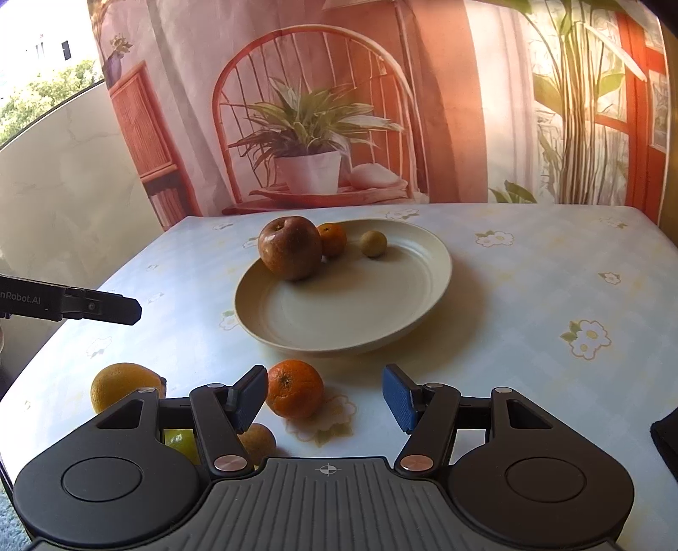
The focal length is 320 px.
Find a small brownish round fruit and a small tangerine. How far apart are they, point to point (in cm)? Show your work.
Small brownish round fruit: pixel (374, 243), depth ≈ 31.1 cm
Small tangerine: pixel (334, 239), depth ≈ 32.7 cm
Offset in the image plane ≈ 4.0 cm
Depth offset = 32.7 - 31.1 = 1.6 cm
Total distance = √(offset in the image plane² + depth offset²) = √(4.0² + 1.6²) = 4.3 cm
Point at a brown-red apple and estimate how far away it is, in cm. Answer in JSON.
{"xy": [290, 248], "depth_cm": 28.5}
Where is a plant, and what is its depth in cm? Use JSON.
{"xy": [313, 139], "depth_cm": 52.7}
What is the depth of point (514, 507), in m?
0.04
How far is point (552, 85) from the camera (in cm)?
31.4
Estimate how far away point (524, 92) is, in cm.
34.7
